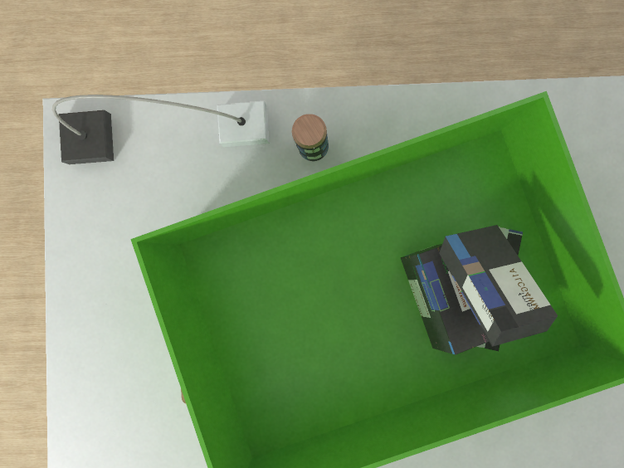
[INFO] true distance the box at pixel [496, 285] to the can at pixel [310, 137]: 34.6 centimetres.
[INFO] farther of the box at pixel [496, 285] and the spot at [117, 374]: The spot at [117, 374].
[INFO] the can at pixel [310, 137] camera distance: 90.5 centimetres.
[INFO] estimated depth of the spot at [121, 467]: 103.8 centimetres.
[INFO] the spot at [500, 242] distance from the spot at [450, 161]: 20.1 centimetres.
[INFO] measured depth of the spot at [485, 219]: 101.7 centimetres.
